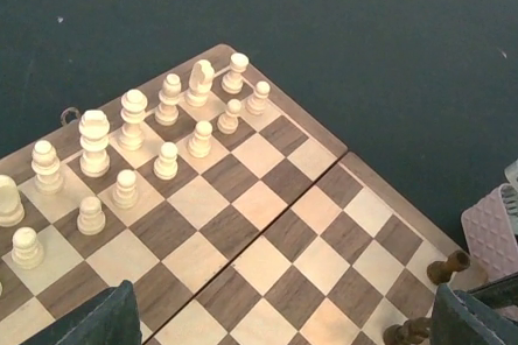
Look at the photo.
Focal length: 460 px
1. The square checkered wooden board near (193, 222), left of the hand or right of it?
left
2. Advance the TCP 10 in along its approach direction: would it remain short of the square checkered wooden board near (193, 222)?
no
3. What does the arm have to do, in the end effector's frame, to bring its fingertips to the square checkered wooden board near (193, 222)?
2.4 in to the left, 3.7 in down, 6.9 in forward
